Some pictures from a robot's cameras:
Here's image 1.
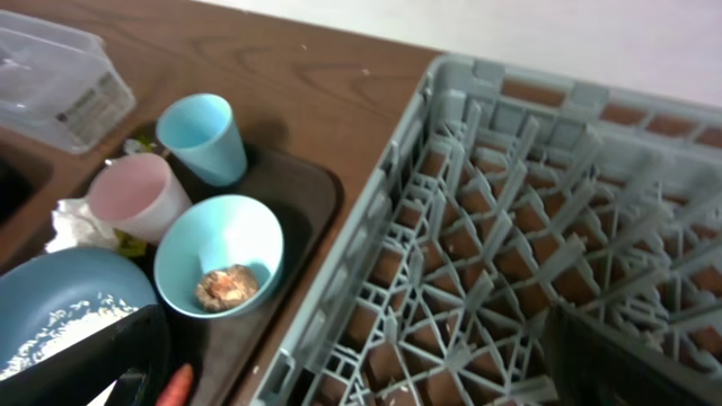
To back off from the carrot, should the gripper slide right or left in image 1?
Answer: right
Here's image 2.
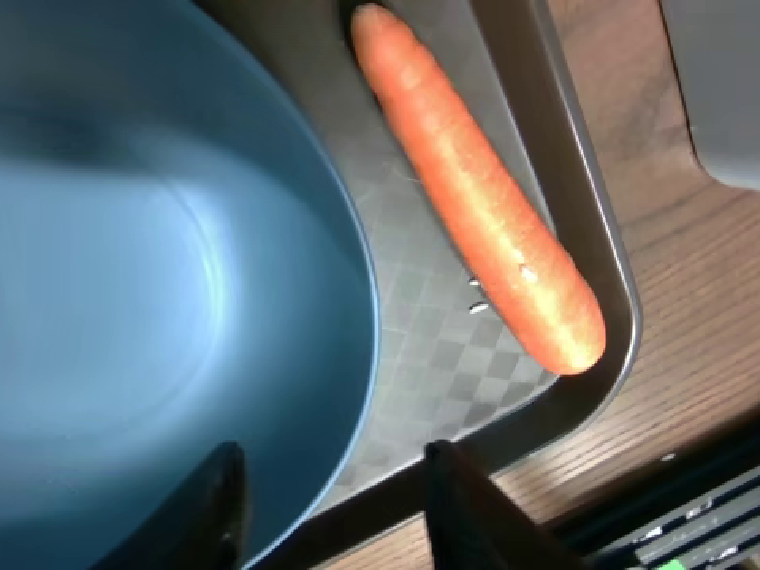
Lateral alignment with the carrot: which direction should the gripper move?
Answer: right
